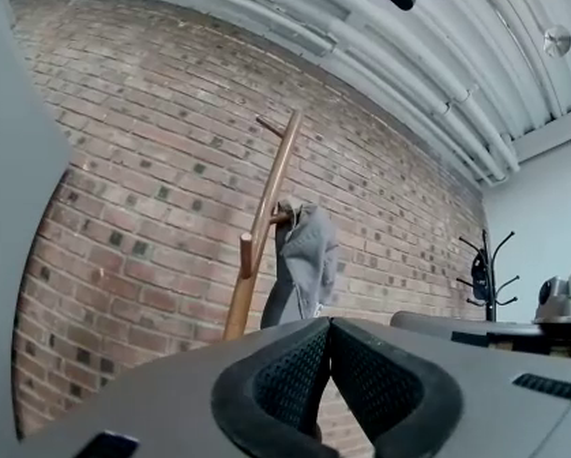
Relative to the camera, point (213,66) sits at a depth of 0.774m.
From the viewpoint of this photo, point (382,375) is 0.064m away.
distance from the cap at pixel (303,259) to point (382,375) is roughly 0.236m
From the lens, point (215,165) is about 0.684m away.
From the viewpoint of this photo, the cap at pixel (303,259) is 0.299m away.
